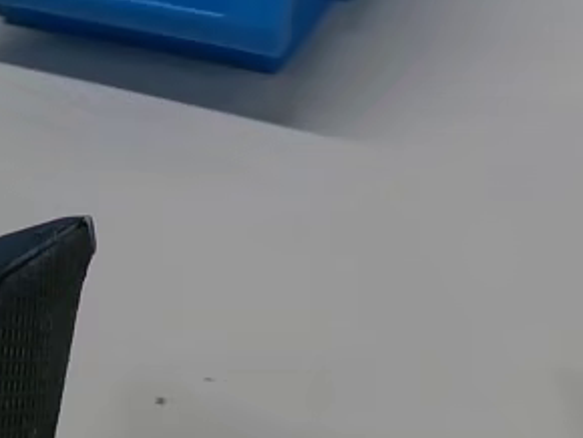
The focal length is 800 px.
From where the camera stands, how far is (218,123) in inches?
8.63

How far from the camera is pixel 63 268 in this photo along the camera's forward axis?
0.305 ft

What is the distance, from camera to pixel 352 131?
212 mm

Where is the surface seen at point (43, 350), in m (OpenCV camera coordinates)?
(-0.027, 0.014, 0.085)

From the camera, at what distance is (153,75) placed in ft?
0.779

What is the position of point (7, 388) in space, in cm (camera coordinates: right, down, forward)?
(-2.6, 1.6, 7.4)

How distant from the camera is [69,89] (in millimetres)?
235

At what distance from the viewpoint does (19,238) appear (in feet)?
0.293

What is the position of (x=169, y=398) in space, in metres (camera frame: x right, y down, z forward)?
(-0.023, 0.033, 0.148)

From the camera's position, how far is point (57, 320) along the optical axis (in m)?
0.090

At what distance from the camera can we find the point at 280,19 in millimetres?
194

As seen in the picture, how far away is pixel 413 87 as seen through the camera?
22.3 centimetres
